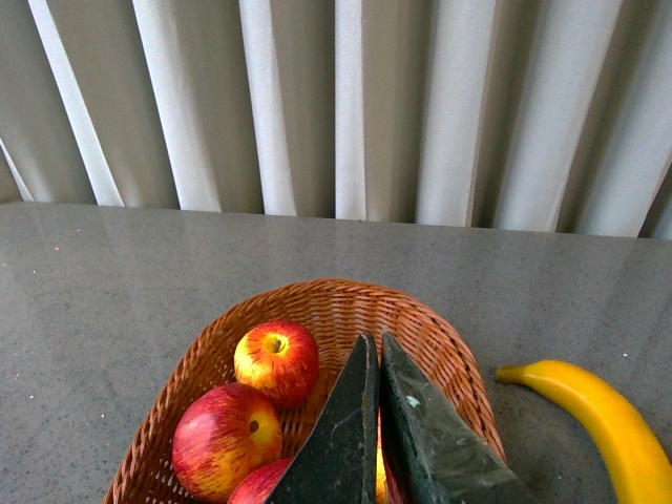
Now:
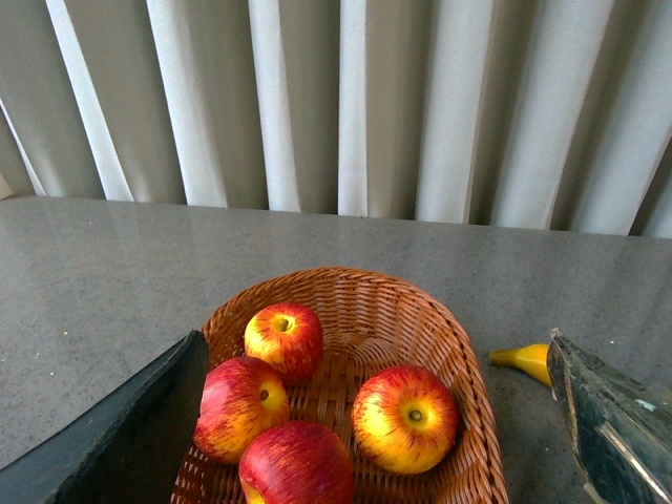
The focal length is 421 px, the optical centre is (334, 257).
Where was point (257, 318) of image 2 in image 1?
[248, 338]
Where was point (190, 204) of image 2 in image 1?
[183, 208]
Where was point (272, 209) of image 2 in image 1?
[267, 213]
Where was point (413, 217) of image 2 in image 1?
[413, 221]
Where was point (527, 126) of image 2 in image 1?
[532, 125]
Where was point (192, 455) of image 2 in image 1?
[177, 492]
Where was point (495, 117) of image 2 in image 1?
[498, 116]
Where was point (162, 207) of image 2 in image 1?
[153, 212]
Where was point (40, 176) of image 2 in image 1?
[26, 181]
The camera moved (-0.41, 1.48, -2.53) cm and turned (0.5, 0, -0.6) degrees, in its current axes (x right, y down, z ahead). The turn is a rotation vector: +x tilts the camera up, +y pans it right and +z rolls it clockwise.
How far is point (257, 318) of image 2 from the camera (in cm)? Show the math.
In image 1: (248, 338)
Lens distortion: small
With the camera's turn undone = (248, 338) rotated by (-0.5, 0, 0.6) degrees = (247, 341)
Shift in y = 341 − 318 = 23 px
Pixels from centre = 341 − 257 = 84 px
Depth = (focal length × move down − pixels from centre × move ahead) ÷ shift = (421 × 1.48 − 84 × (-2.53)) ÷ 23 = (623.08 − (-212.52)) ÷ 23 = 835.6 ÷ 23 = 36.3 cm
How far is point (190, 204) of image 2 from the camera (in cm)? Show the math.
In image 1: (183, 208)
Lens distortion: small
With the camera's turn undone = (183, 208) rotated by (-0.5, 0, 0.6) degrees = (184, 210)
Shift in x = 184 − 190 = -6 px, too small to triangulate
Estimated depth ≈ 75.0 cm
